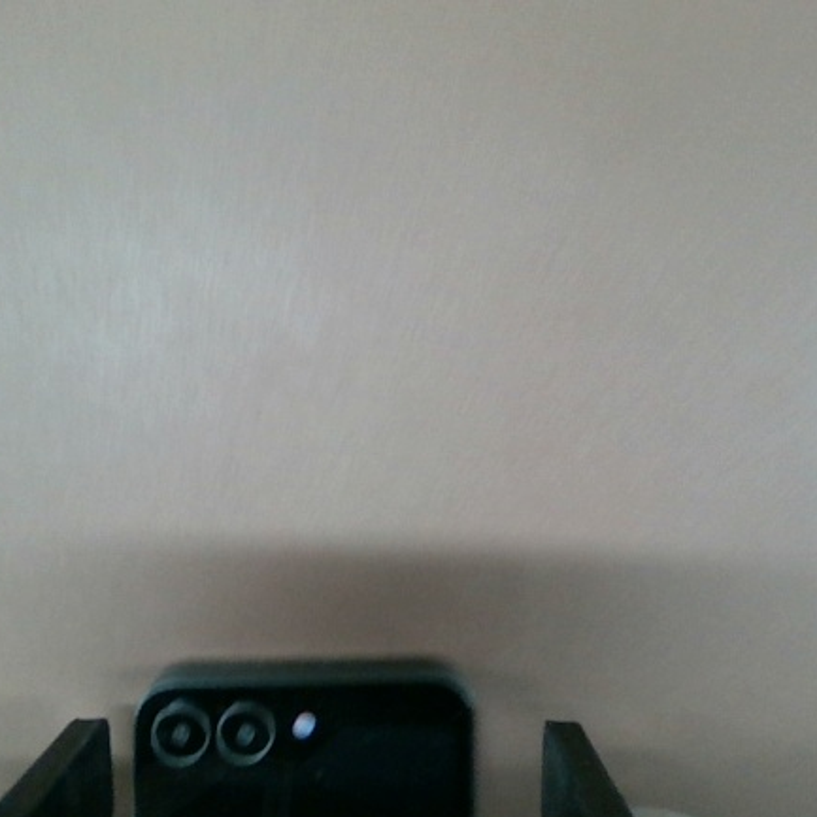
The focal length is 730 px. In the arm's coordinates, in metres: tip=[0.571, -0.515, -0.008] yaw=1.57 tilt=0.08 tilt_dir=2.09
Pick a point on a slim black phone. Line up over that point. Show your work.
Slim black phone: pixel (299, 782)
Where the gripper would land: (327, 737)
Error right in the image ≈ -0.006 m
Error up in the image ≈ -0.003 m
Image right, in the arm's axes = (cos(yaw), sin(yaw)) = (cos(1.57), sin(1.57)) = (0.001, 1.000)
Image up, in the arm's axes = (-sin(yaw), cos(yaw)) = (-1.000, 0.001)
Move = error right · image right + error up · image up = -0.006 · (0.001, 1.000) + (-0.003) · (-1.000, 0.001) = (0.003, -0.006) m
New position = tip + move = (0.571, -0.515) + (0.003, -0.006) = (0.574, -0.521) m
Distance to move = √(0.003² + (-0.006)²) = 0.007 m
Already lined up (within 0.02 m)? 0.007 < 0.02, so yes
